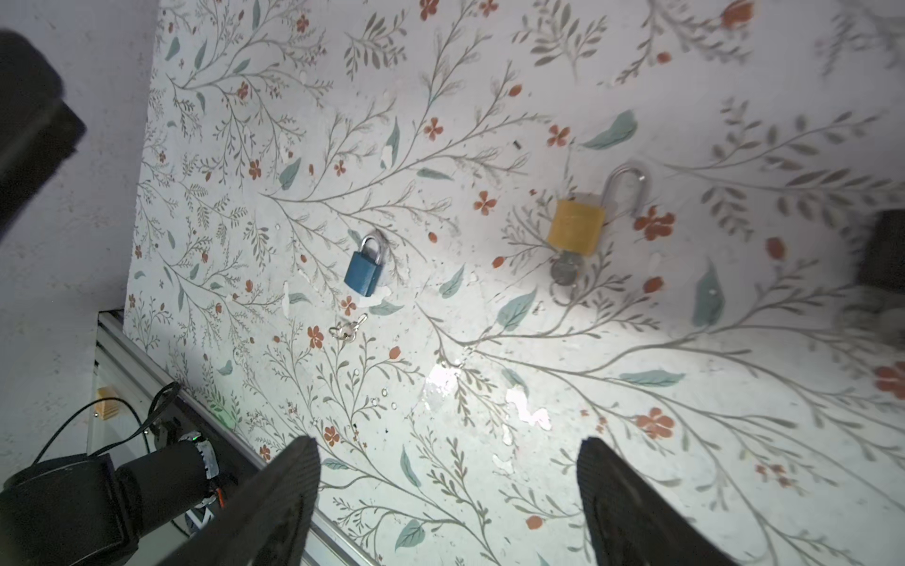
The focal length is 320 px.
1. Which way would a fan aimed from the brass padlock near column 576, row 227 at the small blue padlock near column 366, row 268 push the air, left or right as seen by the camera?
A. right
B. left
B. left
2. If the brass padlock near column 576, row 227 and the small blue padlock near column 366, row 268 got mixed up and traded places, where would the small blue padlock near column 366, row 268 sit relative to the brass padlock near column 576, row 227 afterward, right or left?
A. right
B. left
A. right
